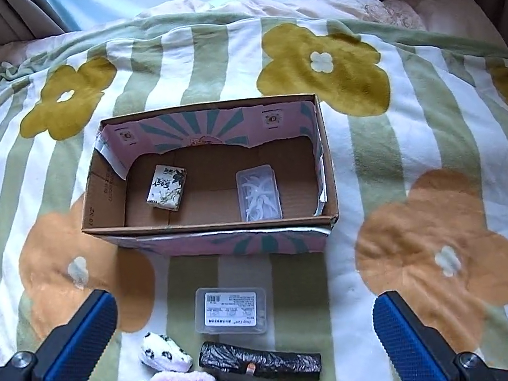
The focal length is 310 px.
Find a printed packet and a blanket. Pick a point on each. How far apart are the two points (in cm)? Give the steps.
Printed packet: pixel (167, 188), depth ~ 44.1 cm
Blanket: pixel (417, 126), depth ~ 41.5 cm
Gap in the image plane ~ 40.0 cm
Depth gap = 44.1 - 41.5 = 2.6 cm
Distance = sqrt(gap in the image plane**2 + depth gap**2) = sqrt(40.0**2 + 2.6**2) = 40.1 cm
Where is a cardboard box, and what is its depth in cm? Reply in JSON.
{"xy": [105, 195], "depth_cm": 41.3}
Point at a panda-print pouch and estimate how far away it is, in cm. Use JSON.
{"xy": [166, 355], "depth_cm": 33.2}
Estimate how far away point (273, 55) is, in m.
0.537
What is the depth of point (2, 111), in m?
0.653
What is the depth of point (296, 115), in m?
0.400
